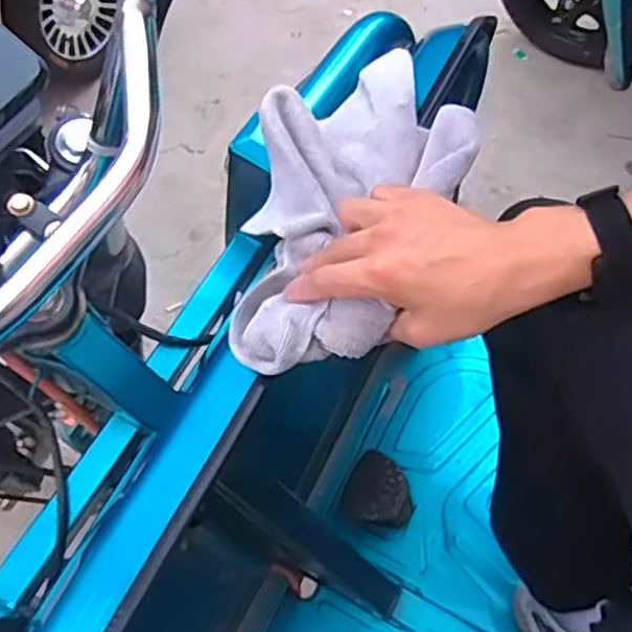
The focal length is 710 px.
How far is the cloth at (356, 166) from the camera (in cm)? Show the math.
Edges: (397, 47), (354, 358)
True size ~ 23.4 cm
Size in pixels = sqrt((397 - 354)**2 + (358 - 47)**2) = 314 px
Distance from the camera = focal length * true size / size in pixels = 710 * 23.4 / 314 = 52.9 cm
